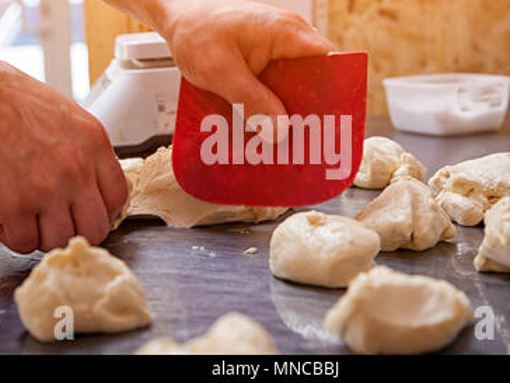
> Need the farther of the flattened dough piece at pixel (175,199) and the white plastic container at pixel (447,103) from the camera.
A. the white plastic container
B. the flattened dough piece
A
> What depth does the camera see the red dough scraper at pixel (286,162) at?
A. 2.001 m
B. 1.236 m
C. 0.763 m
C
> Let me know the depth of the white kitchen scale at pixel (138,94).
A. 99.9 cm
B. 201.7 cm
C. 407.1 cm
A
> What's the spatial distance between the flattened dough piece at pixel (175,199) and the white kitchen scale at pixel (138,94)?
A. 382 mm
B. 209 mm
B
